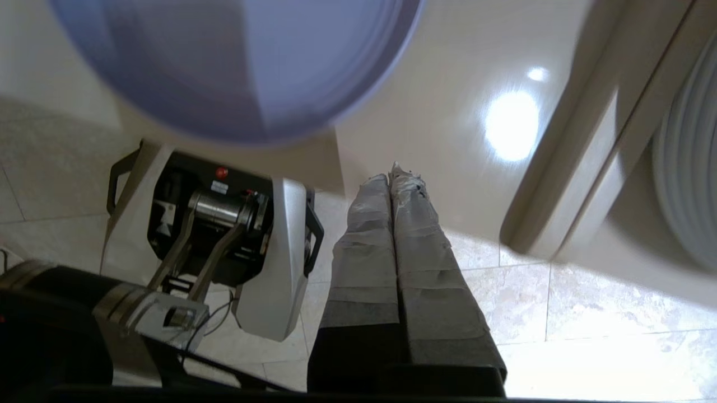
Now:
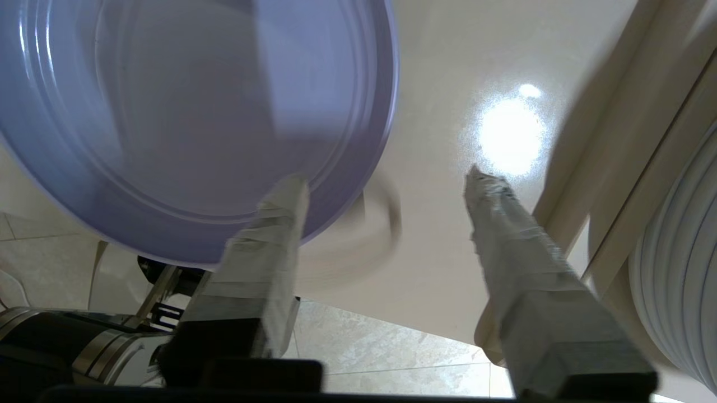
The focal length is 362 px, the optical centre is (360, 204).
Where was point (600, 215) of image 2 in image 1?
[624, 98]
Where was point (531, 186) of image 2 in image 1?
[554, 84]
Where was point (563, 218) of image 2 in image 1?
[587, 107]
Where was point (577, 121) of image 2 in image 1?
[600, 14]
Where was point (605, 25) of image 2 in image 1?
out of view
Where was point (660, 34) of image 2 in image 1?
out of view
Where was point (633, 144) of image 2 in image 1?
[658, 23]
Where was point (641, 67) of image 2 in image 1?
out of view
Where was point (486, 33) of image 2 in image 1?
out of view
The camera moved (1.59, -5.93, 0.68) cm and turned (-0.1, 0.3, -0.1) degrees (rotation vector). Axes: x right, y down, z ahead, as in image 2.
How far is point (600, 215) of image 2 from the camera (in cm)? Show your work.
Same point in image 1: (624, 98)
Lens distortion: small
With the camera's turn undone = (624, 98) rotated by (0.1, -0.3, 0.1) degrees = (621, 98)
Disparity in y = 98 - 215 = -117 px
Pixels from centre = 98 - 204 = -106 px
Depth = (focal length * move down - pixels from centre * move ahead) / disparity = (362 * (-5.93) - (-106) * 0.68) / (-117) = (-2146.66 - (-72.08)) / (-117) = -2074.58 / (-117) = 17.7 cm
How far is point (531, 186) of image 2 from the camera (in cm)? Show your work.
Same point in image 1: (554, 84)
Lens distortion: small
With the camera's turn undone = (554, 84) rotated by (0.1, -0.3, 0.1) degrees = (552, 84)
Disparity in y = 84 - 186 = -102 px
Pixels from centre = 84 - 204 = -120 px
Depth = (focal length * move down - pixels from centre * move ahead) / disparity = (362 * (-5.93) - (-120) * 0.68) / (-102) = (-2146.66 - (-81.6)) / (-102) = -2065.06 / (-102) = 20.2 cm
